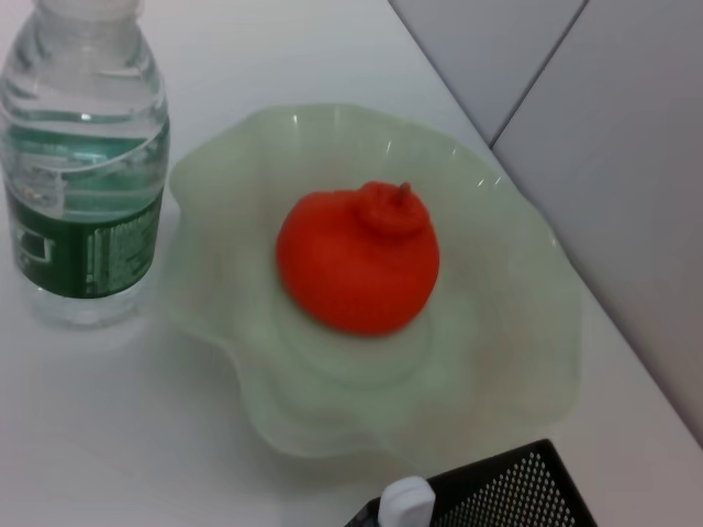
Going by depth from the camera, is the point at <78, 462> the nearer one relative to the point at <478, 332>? Yes.
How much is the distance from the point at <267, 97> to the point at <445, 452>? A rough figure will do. 27 cm.
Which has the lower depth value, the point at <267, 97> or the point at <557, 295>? The point at <557, 295>.
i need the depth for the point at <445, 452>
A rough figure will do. 33 cm.
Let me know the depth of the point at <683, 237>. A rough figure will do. 38 cm.
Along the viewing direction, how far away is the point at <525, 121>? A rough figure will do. 47 cm.
